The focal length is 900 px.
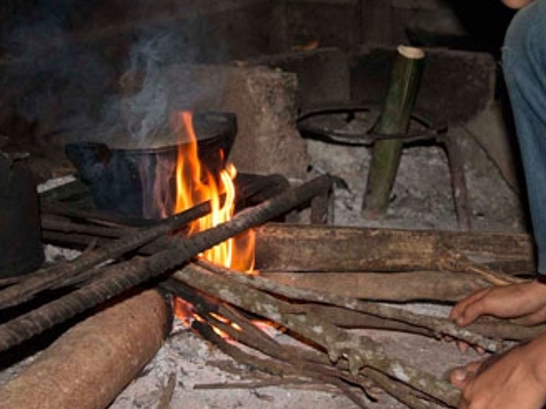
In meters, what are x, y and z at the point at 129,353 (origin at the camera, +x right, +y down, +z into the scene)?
(-0.38, 0.40, 2.54)

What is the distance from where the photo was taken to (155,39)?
5.45 m

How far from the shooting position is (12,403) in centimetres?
211

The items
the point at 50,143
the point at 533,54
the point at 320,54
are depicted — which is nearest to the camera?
the point at 533,54

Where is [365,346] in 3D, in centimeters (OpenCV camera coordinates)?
(24, 37, 239)

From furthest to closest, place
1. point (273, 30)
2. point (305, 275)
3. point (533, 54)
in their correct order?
point (273, 30)
point (305, 275)
point (533, 54)

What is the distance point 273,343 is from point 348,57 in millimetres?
3348

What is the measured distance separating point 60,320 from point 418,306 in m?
1.46

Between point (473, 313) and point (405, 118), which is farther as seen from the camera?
point (405, 118)

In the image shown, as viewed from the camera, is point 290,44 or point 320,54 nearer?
point 320,54

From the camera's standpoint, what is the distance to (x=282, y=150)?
14.3 feet

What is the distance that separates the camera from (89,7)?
4.92 meters

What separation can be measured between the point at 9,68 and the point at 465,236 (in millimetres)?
2523

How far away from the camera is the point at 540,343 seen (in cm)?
201

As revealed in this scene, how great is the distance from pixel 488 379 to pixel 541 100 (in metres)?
0.77

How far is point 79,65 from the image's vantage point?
489 centimetres

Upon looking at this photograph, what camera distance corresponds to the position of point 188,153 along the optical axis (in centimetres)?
304

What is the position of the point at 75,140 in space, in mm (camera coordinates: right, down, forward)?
(-665, -222, 3165)

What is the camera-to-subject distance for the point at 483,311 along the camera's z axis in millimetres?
2752

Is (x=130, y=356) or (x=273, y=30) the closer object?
(x=130, y=356)

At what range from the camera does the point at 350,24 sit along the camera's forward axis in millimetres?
6515

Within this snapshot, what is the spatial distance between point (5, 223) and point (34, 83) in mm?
2327

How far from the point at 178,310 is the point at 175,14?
299cm
